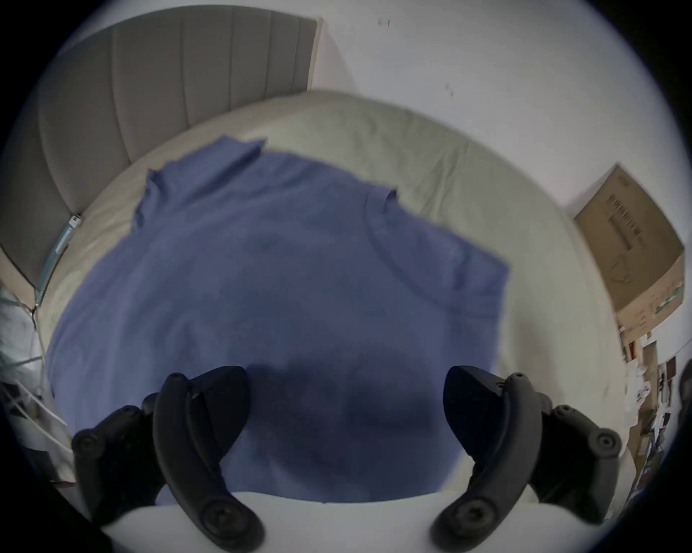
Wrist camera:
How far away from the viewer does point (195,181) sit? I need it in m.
0.182 metres
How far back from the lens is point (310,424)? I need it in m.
0.092 metres
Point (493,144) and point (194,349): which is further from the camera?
point (493,144)
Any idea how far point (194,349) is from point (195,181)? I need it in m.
0.196 metres
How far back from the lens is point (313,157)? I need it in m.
0.239 metres
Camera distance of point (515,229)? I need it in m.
0.263 metres
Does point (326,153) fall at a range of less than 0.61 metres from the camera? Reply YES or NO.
YES
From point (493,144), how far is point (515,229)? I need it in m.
0.693 metres
